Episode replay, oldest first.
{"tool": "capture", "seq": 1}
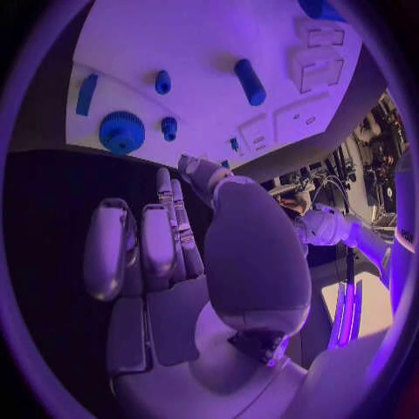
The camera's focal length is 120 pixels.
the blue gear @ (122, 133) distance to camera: 0.105 m
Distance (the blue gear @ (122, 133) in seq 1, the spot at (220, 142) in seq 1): 0.174 m
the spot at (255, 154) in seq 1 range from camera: 0.298 m
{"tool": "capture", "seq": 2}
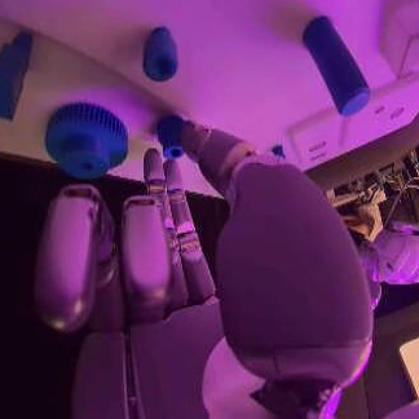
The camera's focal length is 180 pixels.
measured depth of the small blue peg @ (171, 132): 0.112 m
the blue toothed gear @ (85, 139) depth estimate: 0.090 m
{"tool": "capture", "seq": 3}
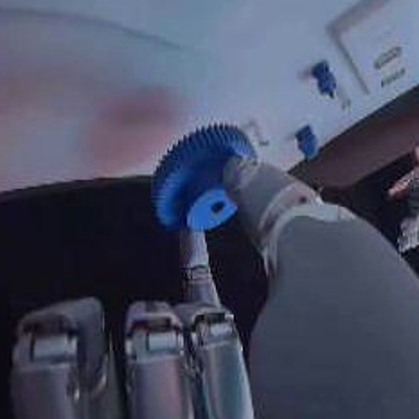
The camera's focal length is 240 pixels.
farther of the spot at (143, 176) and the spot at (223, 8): the spot at (143, 176)
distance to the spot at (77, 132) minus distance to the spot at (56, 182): -0.025 m
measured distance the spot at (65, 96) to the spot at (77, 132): 0.026 m
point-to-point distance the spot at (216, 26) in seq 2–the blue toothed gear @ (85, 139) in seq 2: 0.090 m
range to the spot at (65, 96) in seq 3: 0.109 m
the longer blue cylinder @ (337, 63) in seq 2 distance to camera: 0.049 m
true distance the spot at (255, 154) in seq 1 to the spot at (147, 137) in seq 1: 0.273 m
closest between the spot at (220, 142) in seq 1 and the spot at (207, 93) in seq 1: the spot at (207, 93) in seq 1
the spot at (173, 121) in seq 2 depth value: 0.111 m
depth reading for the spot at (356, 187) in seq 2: 1.125 m
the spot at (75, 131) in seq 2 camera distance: 0.084 m
